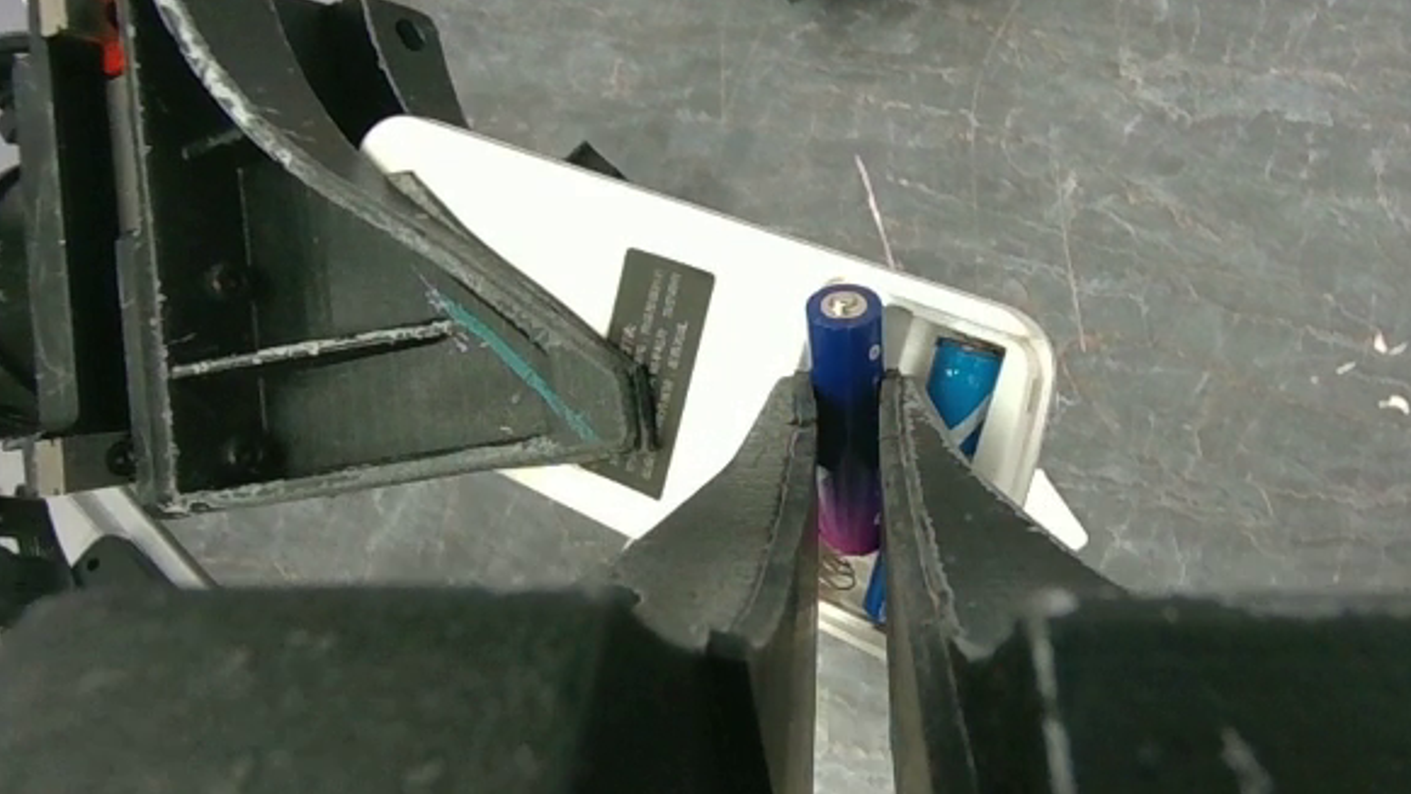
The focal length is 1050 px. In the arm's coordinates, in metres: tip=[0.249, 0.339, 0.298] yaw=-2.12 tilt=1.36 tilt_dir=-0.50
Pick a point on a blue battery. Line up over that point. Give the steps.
Blue battery: at (841, 304)
Spot straight below the gripper: (852, 398)
Offset right in the image ~ 0.003 m
Offset up in the image ~ 0.004 m
Image right, in the arm's axes = (cos(yaw), sin(yaw)) = (cos(-2.12), sin(-2.12)) = (-0.522, -0.853)
Image up, in the arm's axes = (-sin(yaw), cos(yaw)) = (0.853, -0.522)
Move = offset right * image right + offset up * image up = 0.003 * (-0.522, -0.853) + 0.004 * (0.853, -0.522) = (0.002, -0.005) m
New position = tip + move = (0.249, 0.339) + (0.002, -0.005) = (0.251, 0.334) m
Distance to move = sqrt(0.002**2 + (-0.005)**2) = 0.005 m
Lined up before moving (within 0.02 m)? 0.005 < 0.02, so yes
